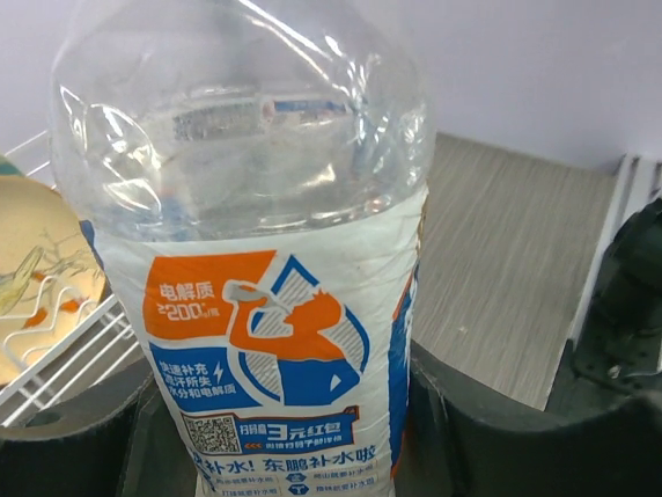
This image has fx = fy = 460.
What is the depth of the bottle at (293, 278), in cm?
7.8
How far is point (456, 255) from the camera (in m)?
0.557
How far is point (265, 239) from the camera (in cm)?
6.8
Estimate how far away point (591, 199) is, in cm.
60.8
